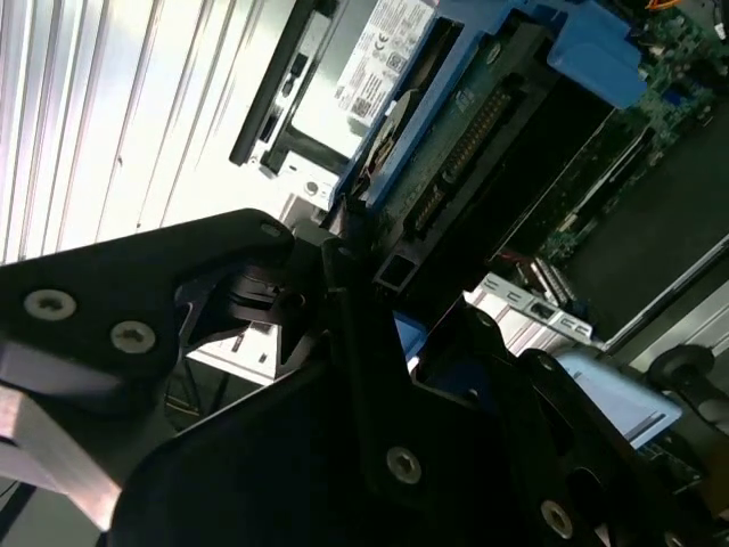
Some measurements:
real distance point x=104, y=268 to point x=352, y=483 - 53 millimetres.
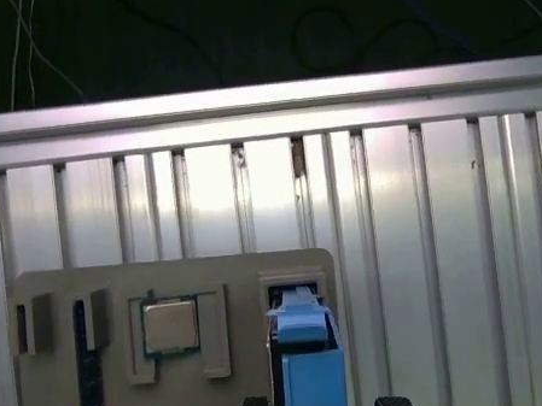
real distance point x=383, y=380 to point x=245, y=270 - 118 millimetres.
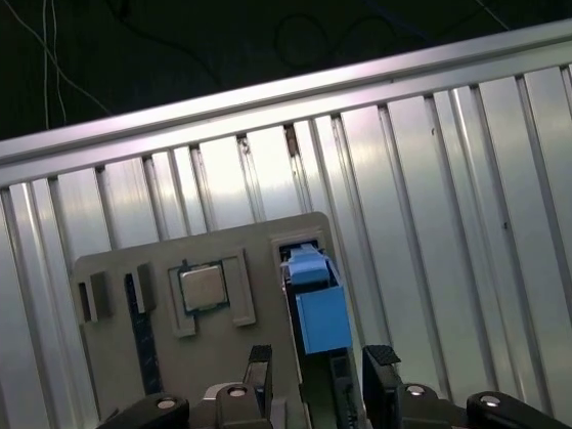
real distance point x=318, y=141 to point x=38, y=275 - 257 millimetres.
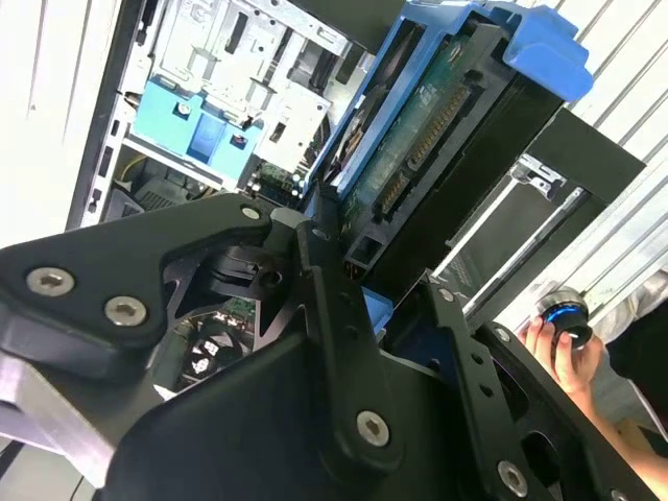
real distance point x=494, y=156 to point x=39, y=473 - 1947 millimetres.
